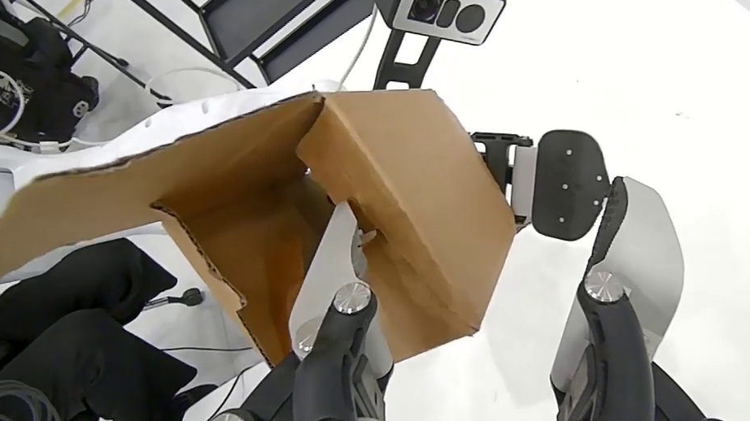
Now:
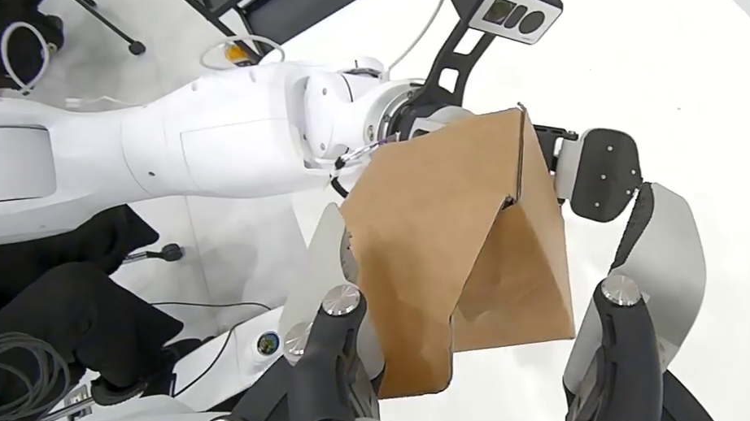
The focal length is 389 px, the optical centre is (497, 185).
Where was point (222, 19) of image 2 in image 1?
[237, 69]
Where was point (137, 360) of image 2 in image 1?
[150, 407]
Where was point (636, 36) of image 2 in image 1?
[625, 43]
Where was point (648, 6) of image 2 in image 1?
[636, 11]
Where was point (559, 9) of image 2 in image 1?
[501, 1]
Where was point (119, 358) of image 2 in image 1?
[130, 406]
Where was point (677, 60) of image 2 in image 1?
[671, 63]
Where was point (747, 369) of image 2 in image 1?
out of view
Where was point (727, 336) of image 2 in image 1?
out of view
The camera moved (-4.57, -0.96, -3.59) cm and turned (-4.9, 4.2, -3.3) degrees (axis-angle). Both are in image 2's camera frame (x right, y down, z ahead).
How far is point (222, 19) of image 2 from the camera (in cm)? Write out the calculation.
Same point in image 1: (237, 69)
Lens distortion: too large to triangulate
Depth by eye: about 138.1 cm
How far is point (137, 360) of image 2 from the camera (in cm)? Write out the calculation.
Same point in image 1: (150, 407)
Lens distortion: too large to triangulate
Depth by eye: about 75.3 cm
